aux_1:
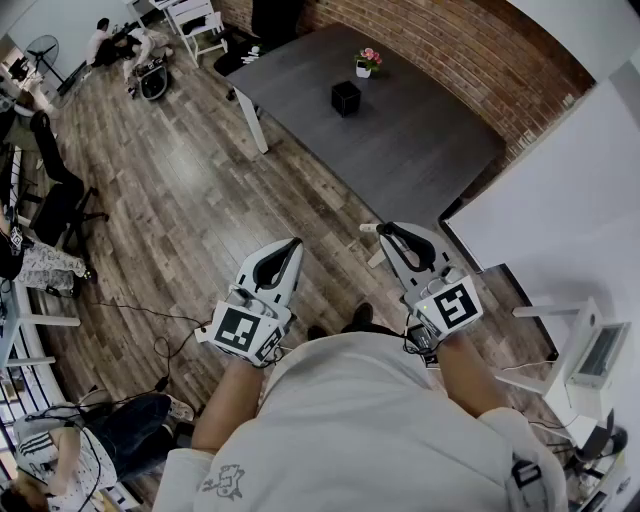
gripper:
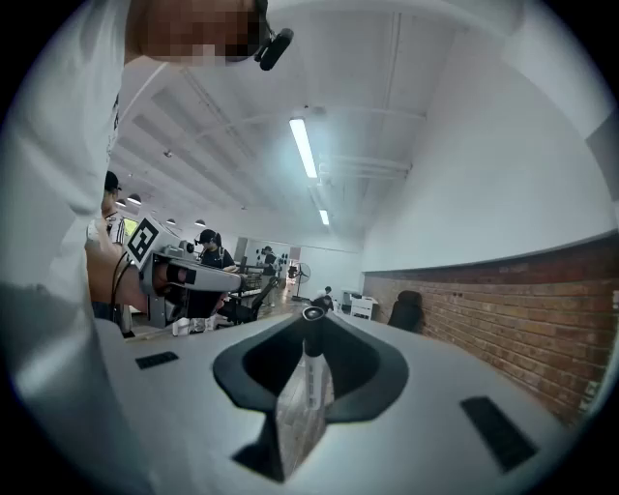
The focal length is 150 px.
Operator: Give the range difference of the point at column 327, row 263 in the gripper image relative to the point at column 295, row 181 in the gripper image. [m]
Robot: 1.91
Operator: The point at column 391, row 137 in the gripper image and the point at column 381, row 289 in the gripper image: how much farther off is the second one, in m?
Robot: 1.34
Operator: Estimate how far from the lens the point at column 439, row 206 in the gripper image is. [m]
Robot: 1.03
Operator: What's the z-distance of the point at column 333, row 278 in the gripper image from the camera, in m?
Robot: 5.20
